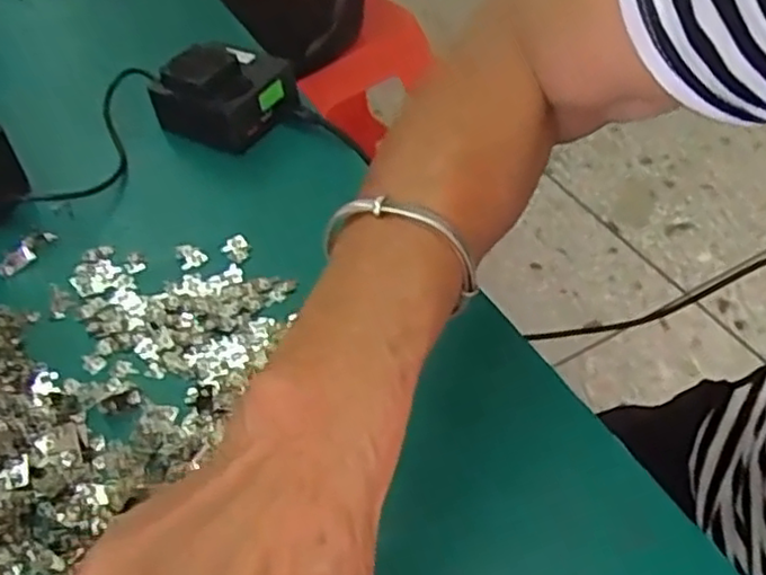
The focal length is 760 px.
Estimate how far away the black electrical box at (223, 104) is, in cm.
51.7
